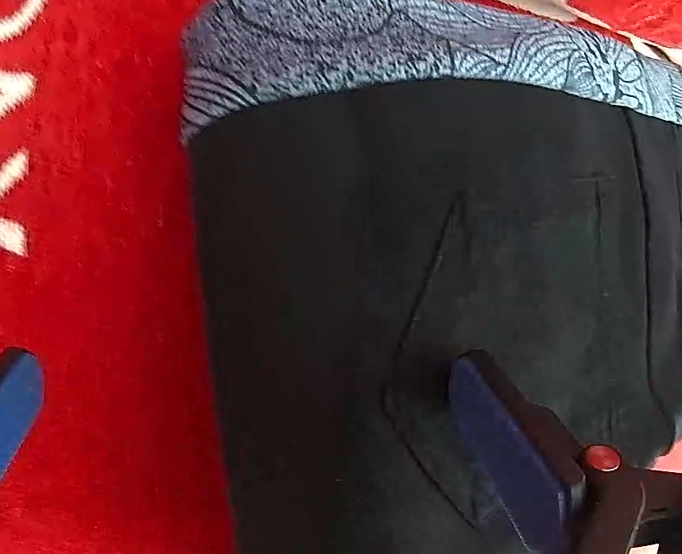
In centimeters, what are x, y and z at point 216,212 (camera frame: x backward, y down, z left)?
(-12.4, -1.7, 3.2)

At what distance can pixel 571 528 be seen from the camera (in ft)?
0.219

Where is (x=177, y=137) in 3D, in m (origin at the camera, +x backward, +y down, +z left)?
(-0.157, -0.048, 0.056)

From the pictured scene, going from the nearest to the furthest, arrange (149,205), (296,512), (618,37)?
1. (296,512)
2. (149,205)
3. (618,37)

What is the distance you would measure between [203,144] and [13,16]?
97 millimetres

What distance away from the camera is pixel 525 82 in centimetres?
14.6

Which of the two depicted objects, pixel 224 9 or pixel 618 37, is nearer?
pixel 224 9

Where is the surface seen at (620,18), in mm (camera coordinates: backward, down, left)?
(-238, -146, -183)

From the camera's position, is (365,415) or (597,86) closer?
(365,415)

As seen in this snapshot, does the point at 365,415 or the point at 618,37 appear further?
the point at 618,37

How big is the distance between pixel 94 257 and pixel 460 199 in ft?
0.374

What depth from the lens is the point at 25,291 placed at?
0.440ft

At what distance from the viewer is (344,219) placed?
11.8 cm

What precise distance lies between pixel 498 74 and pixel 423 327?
83 millimetres

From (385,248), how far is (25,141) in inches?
4.77

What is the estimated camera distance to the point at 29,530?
13.0 centimetres

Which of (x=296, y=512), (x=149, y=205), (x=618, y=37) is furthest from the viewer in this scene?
(x=618, y=37)

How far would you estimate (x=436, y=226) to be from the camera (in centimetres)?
12.5

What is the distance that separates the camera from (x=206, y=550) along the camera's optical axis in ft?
0.520

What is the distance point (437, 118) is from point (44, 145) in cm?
12.6

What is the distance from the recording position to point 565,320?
0.143m

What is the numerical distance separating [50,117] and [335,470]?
0.141 meters

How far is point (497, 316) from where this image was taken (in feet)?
0.428
